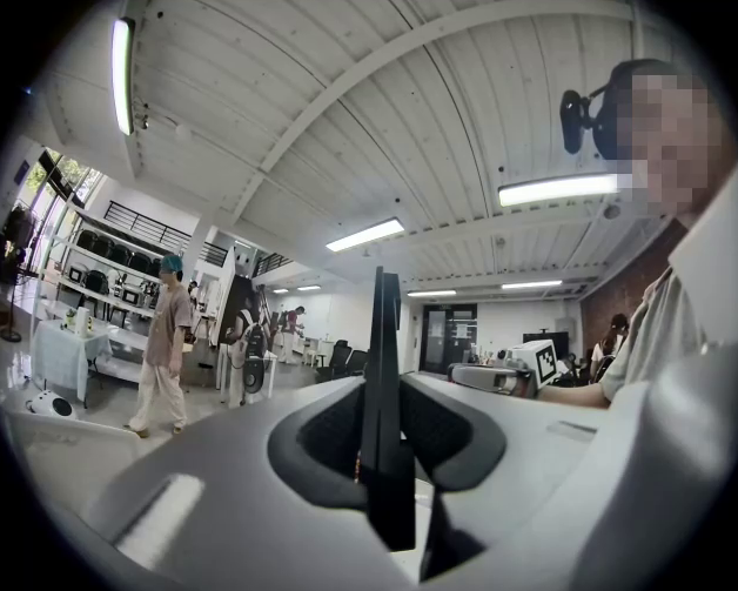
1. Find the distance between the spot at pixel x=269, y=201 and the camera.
2.2 m
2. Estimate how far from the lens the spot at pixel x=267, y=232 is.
3.0 m
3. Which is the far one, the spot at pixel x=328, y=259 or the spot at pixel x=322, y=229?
The spot at pixel x=328, y=259
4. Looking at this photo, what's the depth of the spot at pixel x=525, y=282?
2.7 m
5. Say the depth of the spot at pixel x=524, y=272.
2.9 m
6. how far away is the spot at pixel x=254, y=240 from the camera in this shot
2.9 m
